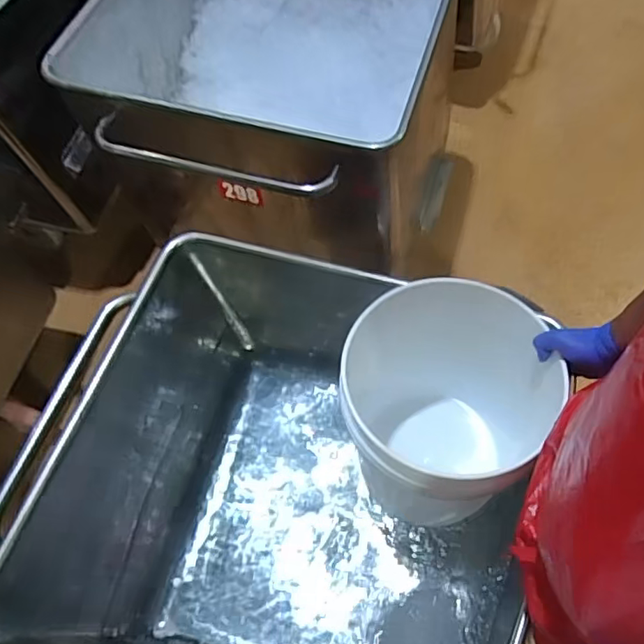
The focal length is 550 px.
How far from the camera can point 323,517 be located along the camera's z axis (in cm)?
107.4

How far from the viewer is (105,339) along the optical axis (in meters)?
0.968

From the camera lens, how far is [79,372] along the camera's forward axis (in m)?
0.952

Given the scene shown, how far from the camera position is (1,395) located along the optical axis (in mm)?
1387

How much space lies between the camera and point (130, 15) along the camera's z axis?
1.452m

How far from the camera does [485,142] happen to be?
190.8 centimetres

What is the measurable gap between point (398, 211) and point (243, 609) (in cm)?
97.3

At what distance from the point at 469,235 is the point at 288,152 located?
0.734 m

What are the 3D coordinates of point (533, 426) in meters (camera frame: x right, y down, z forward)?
(0.314, 0.154, 0.746)

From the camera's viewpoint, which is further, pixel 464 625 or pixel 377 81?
pixel 377 81

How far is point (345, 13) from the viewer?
146.2cm

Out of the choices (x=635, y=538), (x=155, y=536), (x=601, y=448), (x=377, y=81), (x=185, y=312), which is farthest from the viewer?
(x=377, y=81)

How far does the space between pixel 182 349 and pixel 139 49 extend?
27.38 inches

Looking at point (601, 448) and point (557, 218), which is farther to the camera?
point (557, 218)

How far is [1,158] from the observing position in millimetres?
1671

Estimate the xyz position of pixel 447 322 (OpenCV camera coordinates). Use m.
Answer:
(0.191, 0.004, 0.794)

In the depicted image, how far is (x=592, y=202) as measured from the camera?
1769 mm

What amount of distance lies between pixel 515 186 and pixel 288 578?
1.447 meters

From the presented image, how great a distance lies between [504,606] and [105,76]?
1394 mm

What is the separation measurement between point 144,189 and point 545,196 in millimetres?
1219

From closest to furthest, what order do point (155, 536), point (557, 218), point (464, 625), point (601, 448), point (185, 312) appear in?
point (601, 448) → point (464, 625) → point (155, 536) → point (185, 312) → point (557, 218)

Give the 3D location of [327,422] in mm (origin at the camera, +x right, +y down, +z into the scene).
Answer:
(19, 193, 1017)
